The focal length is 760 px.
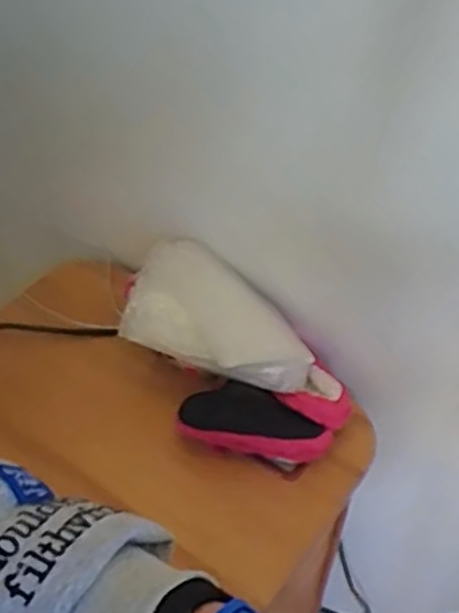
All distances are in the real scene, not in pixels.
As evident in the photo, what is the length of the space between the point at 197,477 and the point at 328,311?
0.776ft

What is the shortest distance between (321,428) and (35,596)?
1.755 feet

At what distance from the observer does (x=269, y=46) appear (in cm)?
61.0

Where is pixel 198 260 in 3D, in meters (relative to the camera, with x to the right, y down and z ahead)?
(-0.033, -0.049, 0.806)

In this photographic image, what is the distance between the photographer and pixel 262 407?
0.82 meters

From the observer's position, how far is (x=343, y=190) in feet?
2.54

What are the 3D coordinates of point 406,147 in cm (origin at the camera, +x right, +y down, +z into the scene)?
(17.2, -15.4, 74.7)

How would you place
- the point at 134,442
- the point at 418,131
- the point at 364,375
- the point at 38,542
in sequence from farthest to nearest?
the point at 364,375
the point at 134,442
the point at 418,131
the point at 38,542

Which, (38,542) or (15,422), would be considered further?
(15,422)

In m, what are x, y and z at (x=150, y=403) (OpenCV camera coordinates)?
(-0.084, 0.103, 0.804)

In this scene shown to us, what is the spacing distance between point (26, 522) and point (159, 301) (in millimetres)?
496

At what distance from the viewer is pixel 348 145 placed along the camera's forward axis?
734mm

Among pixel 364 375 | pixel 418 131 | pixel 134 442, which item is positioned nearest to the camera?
pixel 418 131

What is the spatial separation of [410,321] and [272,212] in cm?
21.5

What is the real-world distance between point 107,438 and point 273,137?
1.171ft

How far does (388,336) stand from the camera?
87.7 centimetres

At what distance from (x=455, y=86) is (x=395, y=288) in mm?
234

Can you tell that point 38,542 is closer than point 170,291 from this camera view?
Yes

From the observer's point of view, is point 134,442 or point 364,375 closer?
point 134,442

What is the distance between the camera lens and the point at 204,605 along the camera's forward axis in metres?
0.30

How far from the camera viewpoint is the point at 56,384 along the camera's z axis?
80.2 centimetres

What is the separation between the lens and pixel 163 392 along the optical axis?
0.81 metres

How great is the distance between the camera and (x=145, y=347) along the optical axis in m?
0.81
